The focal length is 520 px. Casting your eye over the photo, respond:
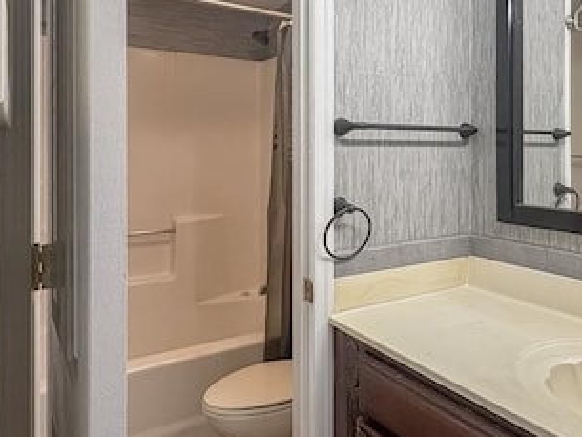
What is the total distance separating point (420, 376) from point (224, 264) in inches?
94.0

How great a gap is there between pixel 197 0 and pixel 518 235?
2.31 meters

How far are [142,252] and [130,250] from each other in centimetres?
6

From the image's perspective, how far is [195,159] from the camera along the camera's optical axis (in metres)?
3.35

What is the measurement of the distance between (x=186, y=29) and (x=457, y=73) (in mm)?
1987

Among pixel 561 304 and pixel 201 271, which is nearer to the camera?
pixel 561 304

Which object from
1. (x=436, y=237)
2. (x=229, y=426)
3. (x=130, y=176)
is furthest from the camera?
(x=130, y=176)

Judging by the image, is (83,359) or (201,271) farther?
(201,271)

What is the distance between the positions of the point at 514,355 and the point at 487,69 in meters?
0.95

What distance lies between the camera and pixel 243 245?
3492mm

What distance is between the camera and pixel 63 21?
2.21 ft

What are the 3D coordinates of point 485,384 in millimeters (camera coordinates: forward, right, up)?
(1001, 383, -317)

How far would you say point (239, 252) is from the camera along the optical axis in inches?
137

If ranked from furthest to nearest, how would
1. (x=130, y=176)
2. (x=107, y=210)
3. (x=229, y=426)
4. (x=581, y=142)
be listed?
(x=130, y=176), (x=229, y=426), (x=581, y=142), (x=107, y=210)

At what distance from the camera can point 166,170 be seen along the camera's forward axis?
128 inches

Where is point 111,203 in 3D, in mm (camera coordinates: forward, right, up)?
(550, -171, 20)

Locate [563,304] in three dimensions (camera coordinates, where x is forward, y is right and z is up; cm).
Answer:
(138, 77, -24)

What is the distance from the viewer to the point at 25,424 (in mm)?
965

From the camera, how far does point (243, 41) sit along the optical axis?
129 inches

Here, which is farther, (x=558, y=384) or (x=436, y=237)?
(x=436, y=237)

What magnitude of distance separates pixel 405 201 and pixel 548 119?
510 mm

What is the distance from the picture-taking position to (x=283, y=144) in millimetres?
2685

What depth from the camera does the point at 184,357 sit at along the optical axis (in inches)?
106
